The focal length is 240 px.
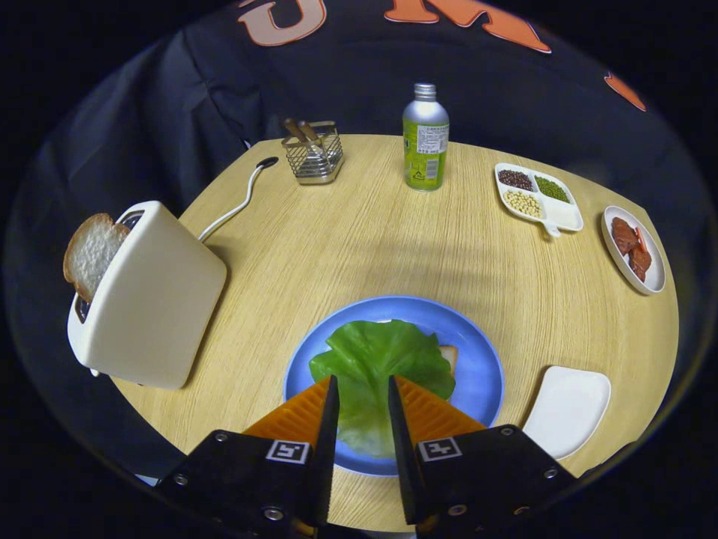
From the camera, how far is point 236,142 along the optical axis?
75.1 centimetres

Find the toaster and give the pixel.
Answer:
(149, 299)

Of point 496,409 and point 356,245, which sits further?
point 356,245

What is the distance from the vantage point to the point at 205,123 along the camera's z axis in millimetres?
607

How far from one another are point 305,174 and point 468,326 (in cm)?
37.1

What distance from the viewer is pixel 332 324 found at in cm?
23.5

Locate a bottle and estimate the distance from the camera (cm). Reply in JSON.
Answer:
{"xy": [425, 138], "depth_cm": 27.0}

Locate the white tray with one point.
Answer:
[568,408]

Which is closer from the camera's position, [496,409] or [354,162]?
[496,409]

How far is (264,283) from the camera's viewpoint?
314mm

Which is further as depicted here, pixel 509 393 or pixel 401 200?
pixel 401 200

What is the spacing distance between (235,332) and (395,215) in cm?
28.9

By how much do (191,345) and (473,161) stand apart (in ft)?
1.937

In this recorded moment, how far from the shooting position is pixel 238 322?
0.933 feet

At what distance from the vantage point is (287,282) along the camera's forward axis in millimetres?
309

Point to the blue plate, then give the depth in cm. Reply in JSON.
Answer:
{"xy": [482, 358], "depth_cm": 19.6}

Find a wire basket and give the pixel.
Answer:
[317,153]

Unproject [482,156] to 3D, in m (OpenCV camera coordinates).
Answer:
(0.255, -0.274, 0.417)

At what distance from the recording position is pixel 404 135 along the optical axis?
0.962 feet

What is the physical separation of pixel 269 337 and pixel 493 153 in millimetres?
579

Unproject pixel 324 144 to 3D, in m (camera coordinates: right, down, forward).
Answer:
(-0.061, -0.256, 0.380)

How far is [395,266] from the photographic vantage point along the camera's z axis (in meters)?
0.299

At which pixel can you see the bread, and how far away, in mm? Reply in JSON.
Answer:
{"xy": [449, 358], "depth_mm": 203}
